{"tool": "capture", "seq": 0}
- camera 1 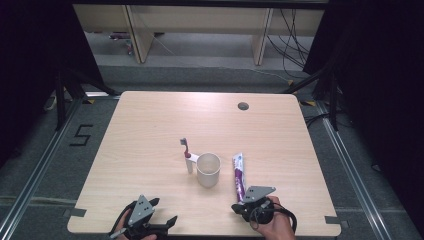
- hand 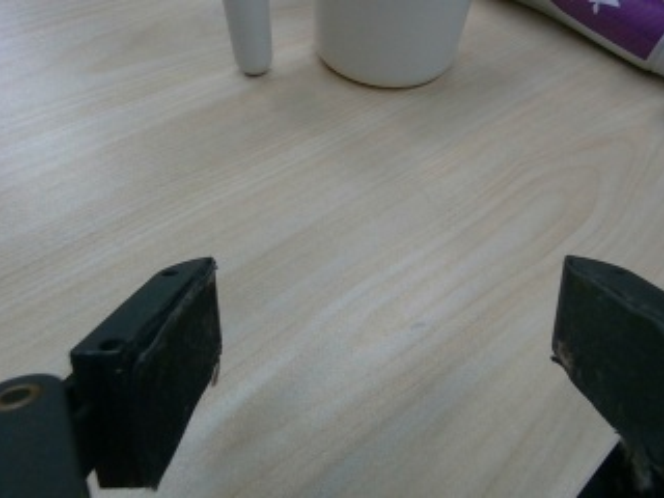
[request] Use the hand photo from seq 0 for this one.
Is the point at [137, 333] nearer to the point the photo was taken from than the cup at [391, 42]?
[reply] Yes
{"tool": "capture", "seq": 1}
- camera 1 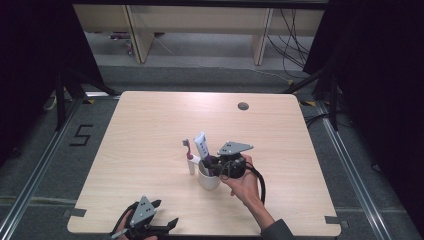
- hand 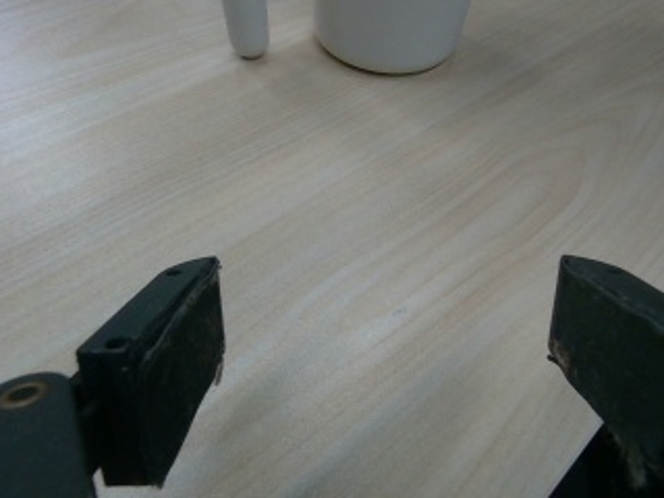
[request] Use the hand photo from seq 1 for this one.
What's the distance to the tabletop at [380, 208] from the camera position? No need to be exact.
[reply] The tabletop at [380, 208] lies at roughly 157 millimeters from the camera.
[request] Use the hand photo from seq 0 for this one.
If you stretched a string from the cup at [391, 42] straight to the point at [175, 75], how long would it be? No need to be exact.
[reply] Going straight from the cup at [391, 42] to the point at [175, 75] covers 99 millimeters.
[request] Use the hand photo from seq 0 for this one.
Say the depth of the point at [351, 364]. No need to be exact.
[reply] The point at [351, 364] is at a depth of 128 millimeters.
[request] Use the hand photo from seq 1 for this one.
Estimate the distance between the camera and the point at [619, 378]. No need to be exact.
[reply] The distance from the camera to the point at [619, 378] is 73 millimeters.
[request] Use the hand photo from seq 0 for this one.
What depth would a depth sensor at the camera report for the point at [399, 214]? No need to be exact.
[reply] The point at [399, 214] lies at roughly 163 millimeters from the camera.
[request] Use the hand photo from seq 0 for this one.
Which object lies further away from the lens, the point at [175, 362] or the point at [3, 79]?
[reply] Of the point at [175, 362] and the point at [3, 79], the camera is farther from the point at [3, 79].
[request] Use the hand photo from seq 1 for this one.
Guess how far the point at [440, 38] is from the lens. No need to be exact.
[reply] Measured from the camera, the point at [440, 38] is 198 millimeters away.
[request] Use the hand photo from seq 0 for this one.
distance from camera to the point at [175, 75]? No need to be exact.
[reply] From where the picture was taken, the point at [175, 75] is about 209 millimeters away.
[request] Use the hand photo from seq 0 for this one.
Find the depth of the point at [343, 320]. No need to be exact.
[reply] The point at [343, 320] lies at roughly 137 millimeters from the camera.
